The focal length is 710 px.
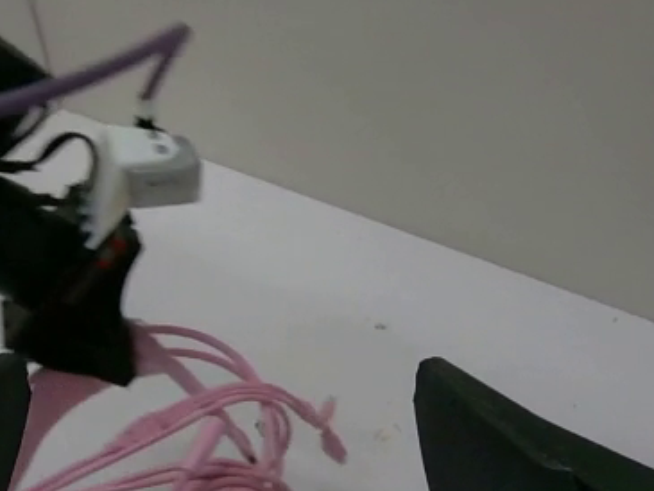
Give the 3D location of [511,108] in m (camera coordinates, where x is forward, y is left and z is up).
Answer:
(0.662, -0.164, 0.123)

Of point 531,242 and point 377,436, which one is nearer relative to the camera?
point 377,436

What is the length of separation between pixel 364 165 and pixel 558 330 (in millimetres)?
262

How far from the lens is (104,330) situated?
420 mm

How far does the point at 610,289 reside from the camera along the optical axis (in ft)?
2.388

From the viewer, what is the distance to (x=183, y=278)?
2.437 feet

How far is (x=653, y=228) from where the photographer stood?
666mm

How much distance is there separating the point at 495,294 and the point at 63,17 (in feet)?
2.050

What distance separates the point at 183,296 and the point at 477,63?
36.1 centimetres

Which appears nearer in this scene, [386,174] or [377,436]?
[377,436]

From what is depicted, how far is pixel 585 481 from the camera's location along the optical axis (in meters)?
0.084

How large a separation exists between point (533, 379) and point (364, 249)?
0.226 meters

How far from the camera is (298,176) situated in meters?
0.843

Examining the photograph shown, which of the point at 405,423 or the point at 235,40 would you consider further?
the point at 235,40

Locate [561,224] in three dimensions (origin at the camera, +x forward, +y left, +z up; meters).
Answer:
(0.710, -0.225, 0.019)

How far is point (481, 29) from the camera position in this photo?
2.066 ft

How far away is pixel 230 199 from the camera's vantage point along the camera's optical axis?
847 millimetres

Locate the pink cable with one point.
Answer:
(194, 430)
